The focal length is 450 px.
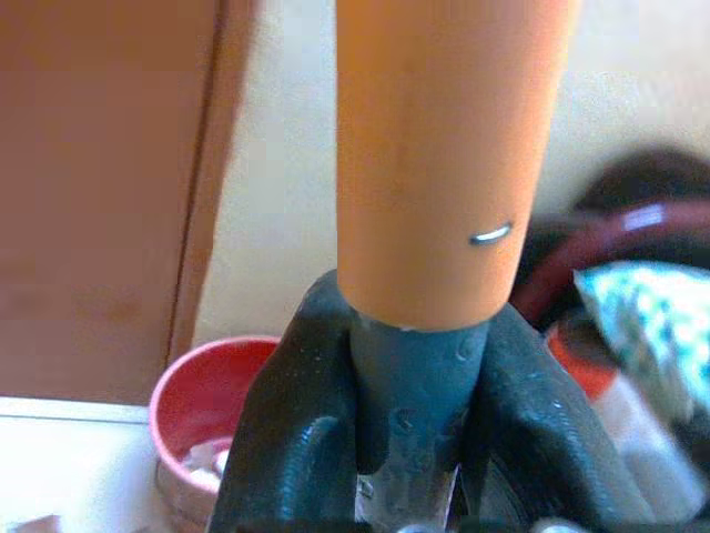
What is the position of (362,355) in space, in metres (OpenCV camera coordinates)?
(0.000, 0.012, 0.064)

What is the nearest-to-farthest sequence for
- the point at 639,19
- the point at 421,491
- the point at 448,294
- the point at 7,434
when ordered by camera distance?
the point at 448,294 < the point at 421,491 < the point at 639,19 < the point at 7,434

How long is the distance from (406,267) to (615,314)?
0.60 meters

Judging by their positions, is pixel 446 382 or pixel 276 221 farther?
pixel 276 221

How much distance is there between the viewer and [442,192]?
55 mm

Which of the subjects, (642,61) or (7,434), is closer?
(642,61)

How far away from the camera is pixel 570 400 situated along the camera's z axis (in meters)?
0.06

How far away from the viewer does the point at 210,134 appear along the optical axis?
1.924 feet

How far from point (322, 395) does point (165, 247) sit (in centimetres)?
70.6

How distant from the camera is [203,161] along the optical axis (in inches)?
24.02

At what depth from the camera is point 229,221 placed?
68.4 cm

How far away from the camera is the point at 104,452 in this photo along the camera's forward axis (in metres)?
0.82

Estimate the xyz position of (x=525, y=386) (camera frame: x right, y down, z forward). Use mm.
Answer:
(22, 16, 61)

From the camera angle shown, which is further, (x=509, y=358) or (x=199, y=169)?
(x=199, y=169)

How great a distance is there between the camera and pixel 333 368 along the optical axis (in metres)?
0.07

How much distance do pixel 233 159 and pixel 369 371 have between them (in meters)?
0.60

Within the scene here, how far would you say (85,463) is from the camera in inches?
31.50

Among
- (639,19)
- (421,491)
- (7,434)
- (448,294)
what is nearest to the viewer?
(448,294)

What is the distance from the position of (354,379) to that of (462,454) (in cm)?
2.3

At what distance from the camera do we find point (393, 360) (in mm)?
61

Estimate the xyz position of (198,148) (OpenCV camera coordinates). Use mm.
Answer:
(-216, -160, 597)

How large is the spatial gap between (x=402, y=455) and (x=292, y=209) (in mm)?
632

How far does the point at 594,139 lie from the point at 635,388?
360mm
